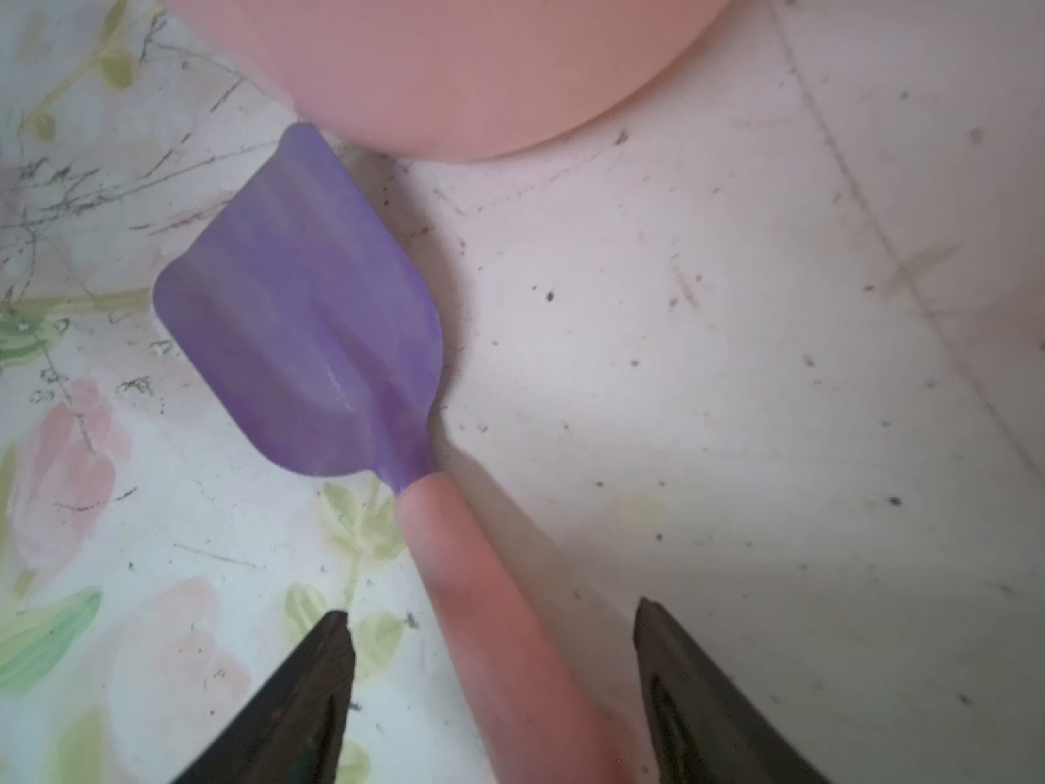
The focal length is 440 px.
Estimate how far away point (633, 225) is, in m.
0.117
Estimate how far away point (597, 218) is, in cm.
12.0
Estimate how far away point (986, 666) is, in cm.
8.5
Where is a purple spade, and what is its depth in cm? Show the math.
Pixel: (296, 311)
Opposite edges: (226, 206), (417, 477)
Span in pixels = √((417 - 226)² + (477 - 206)²) = 332 px
Physical span ≈ 9.7 cm
Distance from the camera = focal length · physical span / span in pixels = 440 · 9.7 / 332 = 12.9 cm
